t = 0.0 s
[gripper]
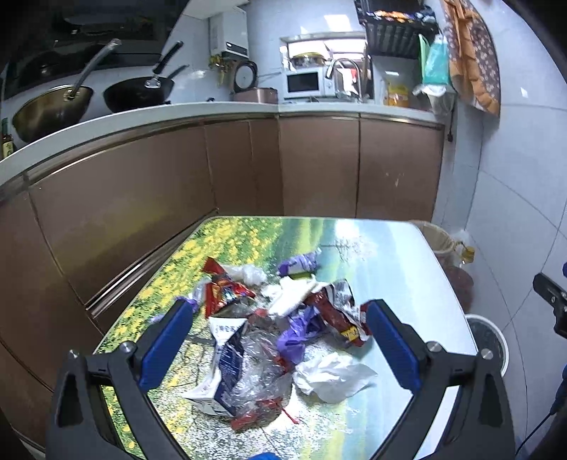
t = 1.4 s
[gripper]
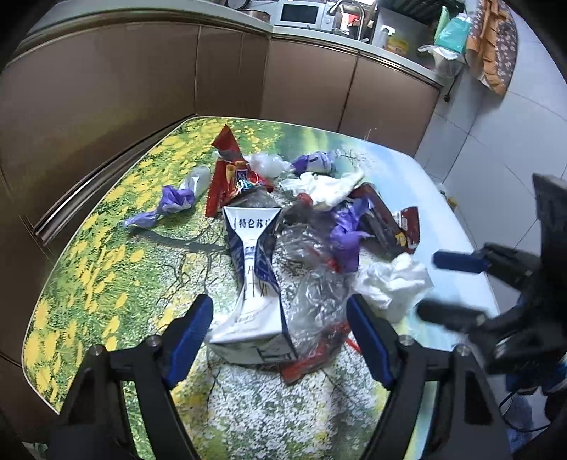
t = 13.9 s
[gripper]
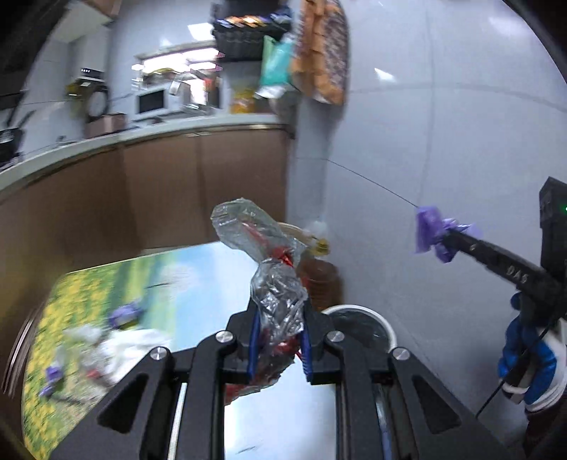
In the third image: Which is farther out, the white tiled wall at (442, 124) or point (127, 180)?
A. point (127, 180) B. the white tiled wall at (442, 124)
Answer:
A.
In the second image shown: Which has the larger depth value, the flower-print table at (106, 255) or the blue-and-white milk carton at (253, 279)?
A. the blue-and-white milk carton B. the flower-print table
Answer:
B.
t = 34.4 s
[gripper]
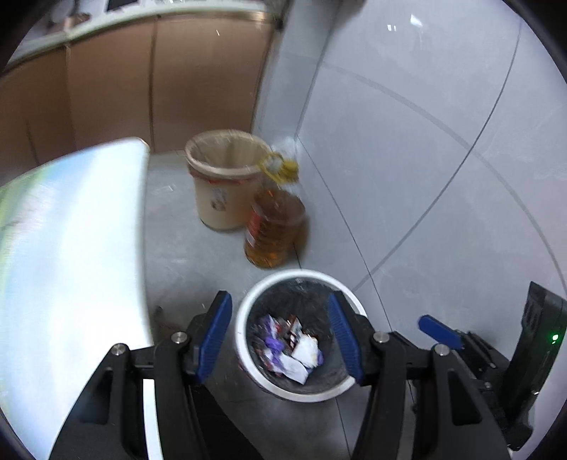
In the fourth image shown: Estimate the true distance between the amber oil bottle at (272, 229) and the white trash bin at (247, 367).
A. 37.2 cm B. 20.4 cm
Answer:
A.
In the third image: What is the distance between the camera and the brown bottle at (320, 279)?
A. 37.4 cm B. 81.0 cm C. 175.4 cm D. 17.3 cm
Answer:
B.
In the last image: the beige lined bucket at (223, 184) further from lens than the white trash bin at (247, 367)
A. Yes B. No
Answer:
A.
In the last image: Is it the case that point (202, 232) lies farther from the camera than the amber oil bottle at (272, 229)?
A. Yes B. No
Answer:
A.
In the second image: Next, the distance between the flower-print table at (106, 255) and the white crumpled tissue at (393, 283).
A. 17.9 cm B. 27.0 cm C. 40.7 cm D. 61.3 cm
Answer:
B.
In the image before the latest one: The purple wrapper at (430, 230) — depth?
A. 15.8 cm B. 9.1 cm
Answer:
A.
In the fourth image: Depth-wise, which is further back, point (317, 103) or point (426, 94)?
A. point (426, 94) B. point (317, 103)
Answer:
B.
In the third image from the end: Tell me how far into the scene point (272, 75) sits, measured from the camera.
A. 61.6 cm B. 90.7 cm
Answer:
B.
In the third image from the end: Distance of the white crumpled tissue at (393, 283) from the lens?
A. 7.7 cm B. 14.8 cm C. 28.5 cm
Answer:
B.
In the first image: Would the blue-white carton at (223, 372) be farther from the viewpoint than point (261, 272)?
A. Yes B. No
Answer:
B.
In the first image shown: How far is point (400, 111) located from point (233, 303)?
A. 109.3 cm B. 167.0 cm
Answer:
A.
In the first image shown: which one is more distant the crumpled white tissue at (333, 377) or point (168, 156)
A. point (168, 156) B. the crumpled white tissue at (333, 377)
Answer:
A.
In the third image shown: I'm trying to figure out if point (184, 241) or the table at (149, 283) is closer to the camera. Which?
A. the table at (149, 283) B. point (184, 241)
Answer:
A.
